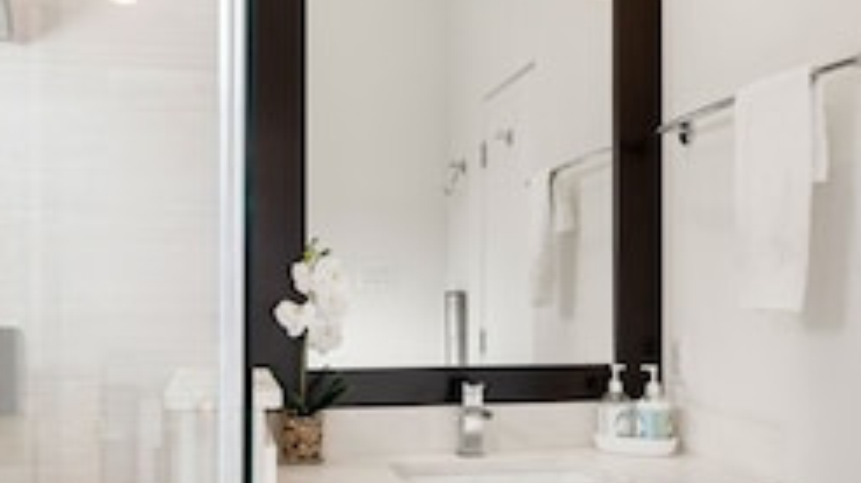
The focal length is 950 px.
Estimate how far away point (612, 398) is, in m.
2.131
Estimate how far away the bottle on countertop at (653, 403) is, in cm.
207.0
